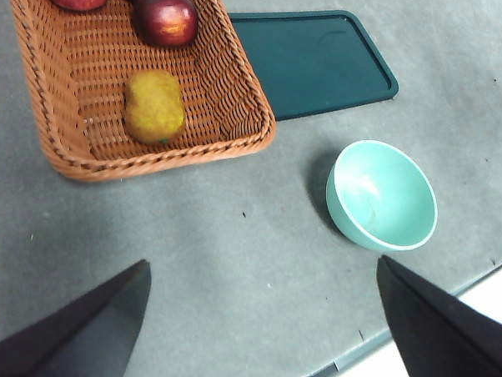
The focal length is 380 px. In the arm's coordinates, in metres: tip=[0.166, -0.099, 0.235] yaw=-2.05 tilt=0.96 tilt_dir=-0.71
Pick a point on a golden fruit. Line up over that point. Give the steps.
Golden fruit: pixel (153, 107)
Spot straight below the gripper: (181, 357)
Offset right in the picture ≈ -0.054 m
Offset up in the picture ≈ 0.189 m
Picture right, in the arm's axes = (cos(yaw), sin(yaw)) = (cos(-2.05), sin(-2.05)) = (-0.461, -0.887)
Picture up, in the arm's axes = (-sin(yaw), cos(yaw)) = (0.887, -0.461)
Move = offset right × picture right + offset up × picture up = -0.054 × (-0.461, -0.887) + 0.189 × (0.887, -0.461) = (0.193, -0.039) m
Target = tip + move = (0.166, -0.099) + (0.193, -0.039) = (0.359, -0.138) m
Length of the move = √(0.193² + (-0.039)²) = 0.197 m
Lined up before moving (within 0.02 m)? 0.197 ≥ 0.02, so no
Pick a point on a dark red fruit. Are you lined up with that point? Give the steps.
Dark red fruit: pixel (166, 16)
Spot straight below the gripper: (181, 357)
Offset right in the picture ≈ -0.057 m
Offset up in the picture ≈ 0.299 m
Picture right, in the arm's axes = (cos(yaw), sin(yaw)) = (cos(-2.05), sin(-2.05)) = (-0.461, -0.887)
Picture up, in the arm's axes = (-sin(yaw), cos(yaw)) = (0.887, -0.461)
Move = offset right × picture right + offset up × picture up = -0.057 × (-0.461, -0.887) + 0.299 × (0.887, -0.461) = (0.291, -0.087) m
Target = tip + move = (0.166, -0.099) + (0.291, -0.087) = (0.457, -0.186) m
Length of the move = √(0.291² + (-0.087)²) = 0.304 m
Lined up (within 0.02 m)? 0.304 ≥ 0.02, so no
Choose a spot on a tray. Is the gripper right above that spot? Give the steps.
Tray: pixel (313, 60)
Spot straight below the gripper: (181, 357)
Offset right in the picture ≈ 0.136 m
Offset up in the picture ≈ 0.372 m
Picture right, in the arm's axes = (cos(yaw), sin(yaw)) = (cos(-2.05), sin(-2.05)) = (-0.461, -0.887)
Picture up, in the arm's axes = (-sin(yaw), cos(yaw)) = (0.887, -0.461)
Move = offset right × picture right + offset up × picture up = 0.136 × (-0.461, -0.887) + 0.372 × (0.887, -0.461) = (0.267, -0.292) m
Target = tip + move = (0.166, -0.099) + (0.267, -0.292) = (0.433, -0.391) m
Length of the move = √(0.267² + (-0.292)²) = 0.396 m
Lined up (within 0.02 m)? 0.396 ≥ 0.02, so no
